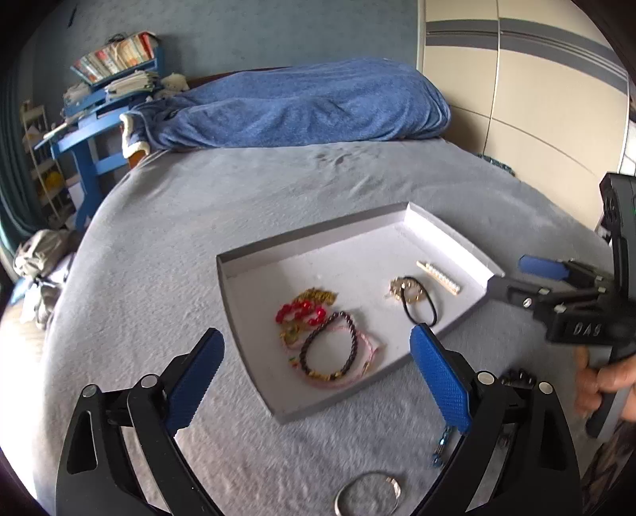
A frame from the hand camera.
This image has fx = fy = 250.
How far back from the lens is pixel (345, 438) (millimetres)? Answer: It's roughly 150mm from the lens.
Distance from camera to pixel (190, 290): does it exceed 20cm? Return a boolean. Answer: True
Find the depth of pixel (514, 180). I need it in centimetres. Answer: Estimated at 59.4cm.
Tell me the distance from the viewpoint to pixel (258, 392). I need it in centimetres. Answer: Roughly 14.8cm.
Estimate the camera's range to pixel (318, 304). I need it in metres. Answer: 0.250m.
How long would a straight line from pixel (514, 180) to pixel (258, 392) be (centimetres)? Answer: Best guess: 90.8cm.
